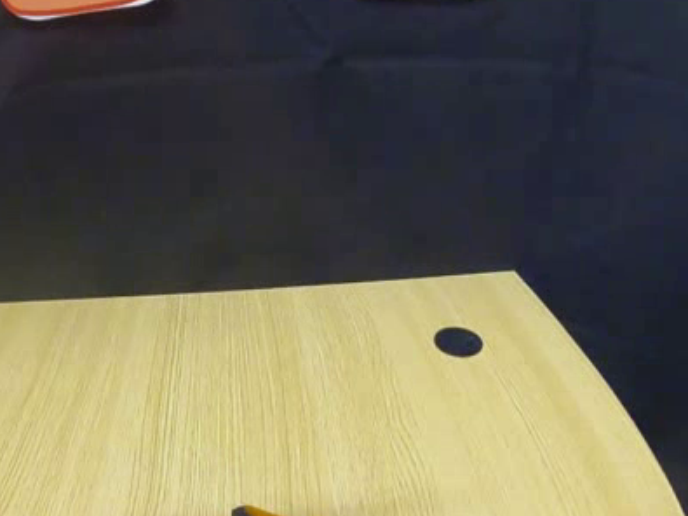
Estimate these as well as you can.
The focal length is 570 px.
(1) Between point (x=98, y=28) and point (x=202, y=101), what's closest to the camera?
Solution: point (x=98, y=28)
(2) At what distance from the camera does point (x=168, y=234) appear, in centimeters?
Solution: 58.4
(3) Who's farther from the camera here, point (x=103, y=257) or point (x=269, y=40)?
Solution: point (x=103, y=257)
